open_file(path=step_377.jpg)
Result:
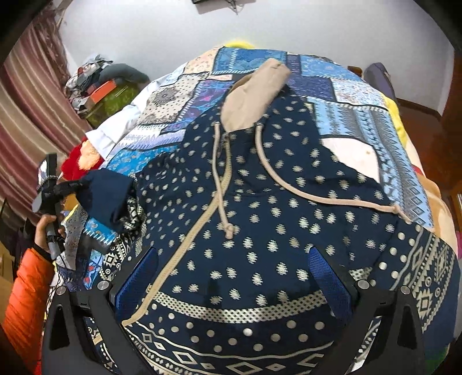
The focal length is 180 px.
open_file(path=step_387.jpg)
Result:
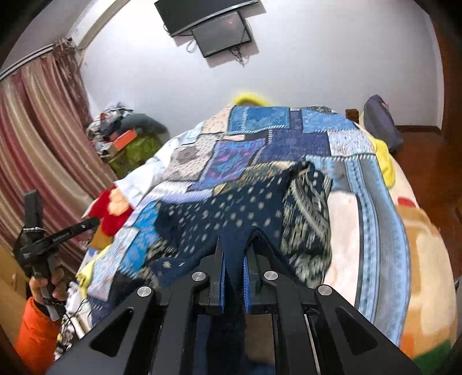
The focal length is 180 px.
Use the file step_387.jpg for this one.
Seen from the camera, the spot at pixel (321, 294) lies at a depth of 6 cm.
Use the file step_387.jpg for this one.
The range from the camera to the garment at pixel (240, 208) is 35 cm.
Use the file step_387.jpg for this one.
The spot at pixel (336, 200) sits 28 cm from the camera.
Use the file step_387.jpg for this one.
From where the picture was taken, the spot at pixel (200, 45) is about 101 cm away.
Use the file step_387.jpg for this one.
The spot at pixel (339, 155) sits 39 cm from the camera.
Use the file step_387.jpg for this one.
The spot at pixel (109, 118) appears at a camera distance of 134 cm.
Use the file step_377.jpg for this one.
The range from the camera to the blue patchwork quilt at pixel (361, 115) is 25 cm.
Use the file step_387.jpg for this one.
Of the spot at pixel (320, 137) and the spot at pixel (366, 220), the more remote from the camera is the spot at pixel (320, 137).
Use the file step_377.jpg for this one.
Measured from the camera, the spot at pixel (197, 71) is 54 cm away.
